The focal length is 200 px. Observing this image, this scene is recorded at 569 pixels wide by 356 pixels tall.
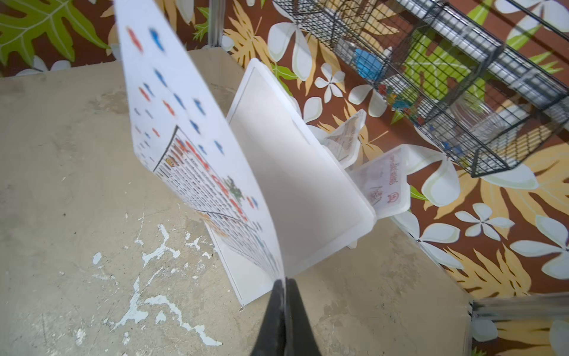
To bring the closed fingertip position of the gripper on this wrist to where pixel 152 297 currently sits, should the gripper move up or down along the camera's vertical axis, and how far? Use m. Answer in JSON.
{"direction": "down", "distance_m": 0.135}

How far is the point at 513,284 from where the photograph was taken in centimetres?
49.8

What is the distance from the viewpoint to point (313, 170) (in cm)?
21.2

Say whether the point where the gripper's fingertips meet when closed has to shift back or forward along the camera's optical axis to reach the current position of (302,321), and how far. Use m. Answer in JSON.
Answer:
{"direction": "back", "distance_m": 0.026}

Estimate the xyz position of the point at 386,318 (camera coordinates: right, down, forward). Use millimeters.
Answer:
(232, 294, 446)

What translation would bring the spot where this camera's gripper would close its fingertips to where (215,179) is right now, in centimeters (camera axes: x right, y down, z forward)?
(-3.7, -4.9, 1.3)

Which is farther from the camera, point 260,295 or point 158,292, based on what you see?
point 260,295

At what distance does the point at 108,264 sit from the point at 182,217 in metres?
0.13

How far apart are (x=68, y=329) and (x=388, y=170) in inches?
23.02

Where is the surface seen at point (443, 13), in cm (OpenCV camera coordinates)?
(27.9, -26.5, 34.6)

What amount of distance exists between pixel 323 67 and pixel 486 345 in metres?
0.81

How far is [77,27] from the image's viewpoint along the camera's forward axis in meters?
0.50

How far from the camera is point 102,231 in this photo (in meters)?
0.35

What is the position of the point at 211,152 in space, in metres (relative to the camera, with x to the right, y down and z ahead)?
(-0.031, -0.010, 0.085)

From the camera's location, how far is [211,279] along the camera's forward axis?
37.0 centimetres

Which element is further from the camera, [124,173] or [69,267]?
[124,173]

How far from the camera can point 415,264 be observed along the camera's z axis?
0.55m

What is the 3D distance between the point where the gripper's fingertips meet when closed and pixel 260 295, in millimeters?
333

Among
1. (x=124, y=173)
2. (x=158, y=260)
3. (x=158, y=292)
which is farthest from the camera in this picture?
(x=124, y=173)

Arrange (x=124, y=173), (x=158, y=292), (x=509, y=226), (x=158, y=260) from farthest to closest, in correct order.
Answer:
(x=509, y=226)
(x=124, y=173)
(x=158, y=260)
(x=158, y=292)

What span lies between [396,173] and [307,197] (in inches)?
10.28

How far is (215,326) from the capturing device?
13.31 inches

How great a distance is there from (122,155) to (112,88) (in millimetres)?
205

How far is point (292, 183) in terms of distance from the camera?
9.24 inches

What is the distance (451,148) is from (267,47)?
0.59 metres

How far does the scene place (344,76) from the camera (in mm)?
542

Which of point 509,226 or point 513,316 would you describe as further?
point 513,316
